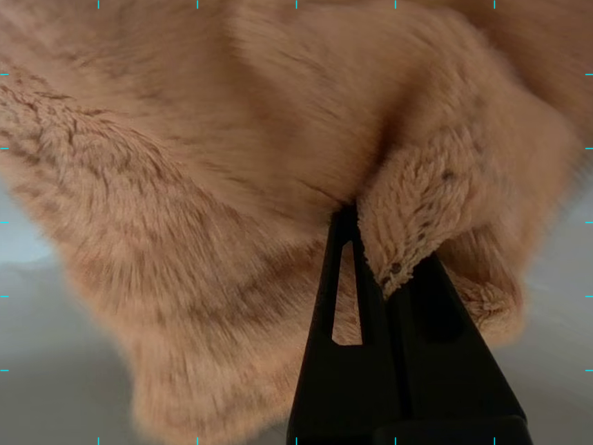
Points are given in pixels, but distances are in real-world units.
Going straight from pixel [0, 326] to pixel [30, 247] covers 4 centimetres.
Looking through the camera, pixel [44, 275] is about 17 centimetres away.
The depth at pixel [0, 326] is 17 centimetres.
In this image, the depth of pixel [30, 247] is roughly 16 centimetres.
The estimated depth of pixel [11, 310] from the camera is 17 centimetres.
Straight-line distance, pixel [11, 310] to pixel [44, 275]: 2 centimetres.
